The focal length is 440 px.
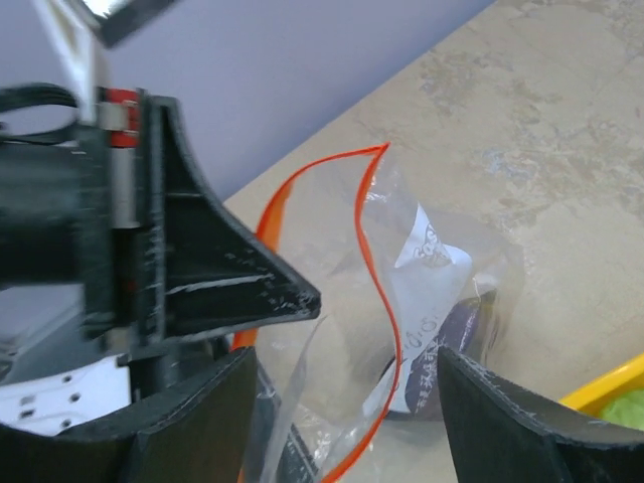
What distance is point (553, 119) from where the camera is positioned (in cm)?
50.6

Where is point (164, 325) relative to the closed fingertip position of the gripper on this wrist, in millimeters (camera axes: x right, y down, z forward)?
(-72, -3, 38)

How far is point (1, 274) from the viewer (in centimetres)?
16.6

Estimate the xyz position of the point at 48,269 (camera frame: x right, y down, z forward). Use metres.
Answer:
(-0.102, 0.010, 0.169)

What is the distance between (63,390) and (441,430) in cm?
31.7

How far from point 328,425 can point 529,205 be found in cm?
31.7

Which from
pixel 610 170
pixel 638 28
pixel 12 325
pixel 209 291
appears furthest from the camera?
pixel 12 325

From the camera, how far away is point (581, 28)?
0.56 metres

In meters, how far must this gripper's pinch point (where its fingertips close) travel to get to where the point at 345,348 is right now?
0.33

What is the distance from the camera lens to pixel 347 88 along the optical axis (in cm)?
63.4

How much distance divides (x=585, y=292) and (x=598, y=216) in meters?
0.09

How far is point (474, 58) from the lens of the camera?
0.60 metres

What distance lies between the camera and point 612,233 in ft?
1.38

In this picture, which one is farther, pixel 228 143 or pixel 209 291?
pixel 228 143

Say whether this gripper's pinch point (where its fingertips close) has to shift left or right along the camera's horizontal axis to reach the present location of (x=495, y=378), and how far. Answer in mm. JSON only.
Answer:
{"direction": "right", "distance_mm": 34}

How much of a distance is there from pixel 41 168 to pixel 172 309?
0.07 m

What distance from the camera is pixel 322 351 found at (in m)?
0.47

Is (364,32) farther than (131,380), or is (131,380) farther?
(364,32)

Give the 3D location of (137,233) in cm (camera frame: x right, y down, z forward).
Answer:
(-7.0, -0.3, 17.1)

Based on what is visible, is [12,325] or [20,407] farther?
[12,325]

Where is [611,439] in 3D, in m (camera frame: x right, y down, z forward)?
(0.043, 0.029, 0.061)

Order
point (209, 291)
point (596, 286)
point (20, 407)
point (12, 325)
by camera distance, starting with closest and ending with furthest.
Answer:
point (209, 291) < point (20, 407) < point (596, 286) < point (12, 325)

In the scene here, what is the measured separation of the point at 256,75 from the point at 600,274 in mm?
454

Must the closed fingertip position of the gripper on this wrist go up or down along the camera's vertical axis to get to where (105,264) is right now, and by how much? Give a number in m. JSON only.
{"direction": "up", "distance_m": 0.030}

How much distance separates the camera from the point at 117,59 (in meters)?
0.47

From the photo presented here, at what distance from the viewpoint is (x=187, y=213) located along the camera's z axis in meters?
0.19

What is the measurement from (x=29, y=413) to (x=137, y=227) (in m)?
0.25
